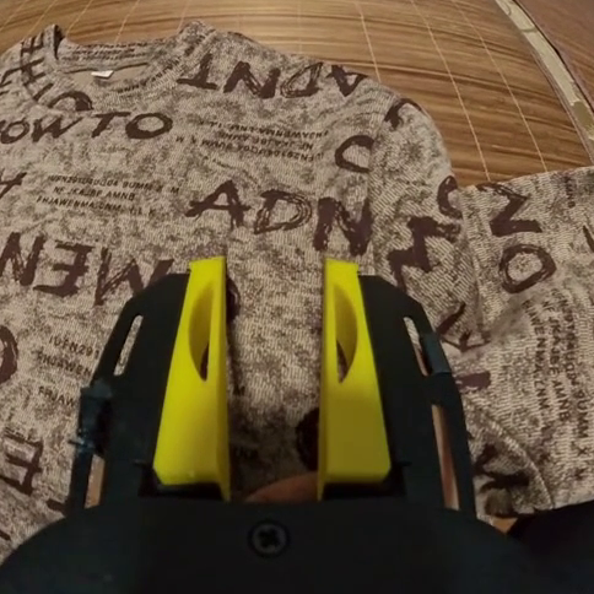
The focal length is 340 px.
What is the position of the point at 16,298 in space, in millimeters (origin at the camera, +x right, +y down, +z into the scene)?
(-192, 4, 187)

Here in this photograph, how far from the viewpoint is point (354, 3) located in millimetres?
317

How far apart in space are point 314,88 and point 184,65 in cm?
11.8

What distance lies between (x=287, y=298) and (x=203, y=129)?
147 mm

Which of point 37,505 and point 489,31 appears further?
point 489,31

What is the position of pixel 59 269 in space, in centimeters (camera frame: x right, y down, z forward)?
(-15.9, -1.7, 19.6)

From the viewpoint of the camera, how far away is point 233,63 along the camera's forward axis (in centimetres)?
25.1

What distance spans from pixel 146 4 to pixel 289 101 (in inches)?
10.69

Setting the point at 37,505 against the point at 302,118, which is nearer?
the point at 37,505

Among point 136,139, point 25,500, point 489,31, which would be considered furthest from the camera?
point 489,31

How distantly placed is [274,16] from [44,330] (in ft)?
1.22

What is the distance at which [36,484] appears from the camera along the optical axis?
154 millimetres

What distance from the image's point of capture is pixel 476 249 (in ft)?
0.71

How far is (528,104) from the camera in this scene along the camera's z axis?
28.3cm

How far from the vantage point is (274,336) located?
193mm

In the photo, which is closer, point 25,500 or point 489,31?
point 25,500

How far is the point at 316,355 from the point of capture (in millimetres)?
192

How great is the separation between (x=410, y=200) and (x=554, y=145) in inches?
8.48

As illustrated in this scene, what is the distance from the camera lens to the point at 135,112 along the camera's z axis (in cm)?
23.6

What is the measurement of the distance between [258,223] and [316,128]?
0.09m

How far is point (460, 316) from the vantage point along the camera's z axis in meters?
0.18

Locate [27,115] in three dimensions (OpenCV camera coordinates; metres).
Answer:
(-0.254, -0.169, 0.233)

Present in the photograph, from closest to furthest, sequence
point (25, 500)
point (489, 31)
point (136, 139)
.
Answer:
point (25, 500)
point (136, 139)
point (489, 31)
